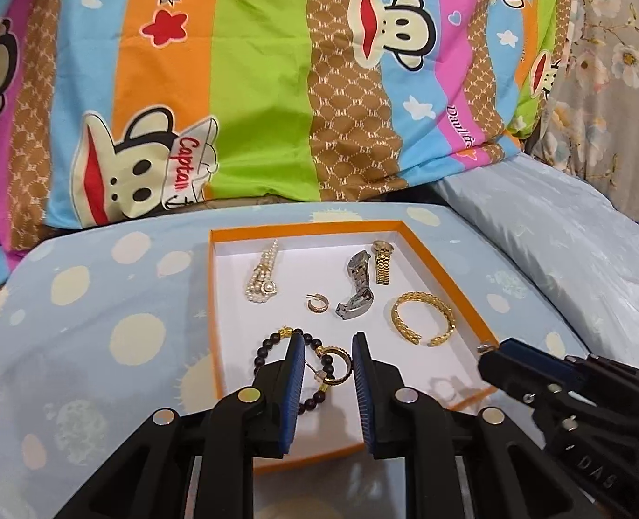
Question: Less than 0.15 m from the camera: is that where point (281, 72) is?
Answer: no

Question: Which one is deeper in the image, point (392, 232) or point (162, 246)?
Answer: point (392, 232)

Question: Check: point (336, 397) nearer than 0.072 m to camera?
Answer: no

